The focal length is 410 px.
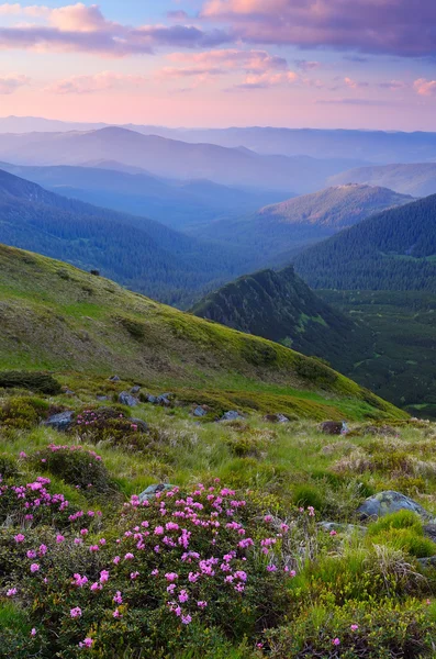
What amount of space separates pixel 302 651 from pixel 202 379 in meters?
47.7

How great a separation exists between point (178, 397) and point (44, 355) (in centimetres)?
1645

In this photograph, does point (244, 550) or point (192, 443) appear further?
point (192, 443)

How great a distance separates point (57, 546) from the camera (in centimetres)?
521

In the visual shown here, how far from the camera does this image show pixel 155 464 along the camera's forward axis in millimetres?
10250

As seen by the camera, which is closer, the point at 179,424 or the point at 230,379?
the point at 179,424

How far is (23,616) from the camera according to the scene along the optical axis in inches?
166

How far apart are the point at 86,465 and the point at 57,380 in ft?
68.5

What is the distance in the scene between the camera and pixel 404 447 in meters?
16.4

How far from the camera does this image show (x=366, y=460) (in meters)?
12.6

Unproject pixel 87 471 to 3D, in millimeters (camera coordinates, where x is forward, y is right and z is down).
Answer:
(8430, -2664, 2899)

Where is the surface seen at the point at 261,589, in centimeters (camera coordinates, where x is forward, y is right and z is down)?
(489, 52, 307)

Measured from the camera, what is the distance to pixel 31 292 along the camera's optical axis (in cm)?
5400

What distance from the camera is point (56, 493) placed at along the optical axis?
23.2 feet

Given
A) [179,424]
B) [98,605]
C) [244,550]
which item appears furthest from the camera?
[179,424]

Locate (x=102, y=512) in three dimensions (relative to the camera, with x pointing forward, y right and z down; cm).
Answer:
(692, -193, 306)

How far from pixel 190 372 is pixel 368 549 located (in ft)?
151

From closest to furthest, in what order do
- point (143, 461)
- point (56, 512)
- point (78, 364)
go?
1. point (56, 512)
2. point (143, 461)
3. point (78, 364)

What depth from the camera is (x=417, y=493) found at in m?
10.1

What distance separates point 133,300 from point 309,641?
221ft

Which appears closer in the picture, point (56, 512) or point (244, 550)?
point (244, 550)

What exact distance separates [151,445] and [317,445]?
25.3ft

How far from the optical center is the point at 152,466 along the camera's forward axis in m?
10.1
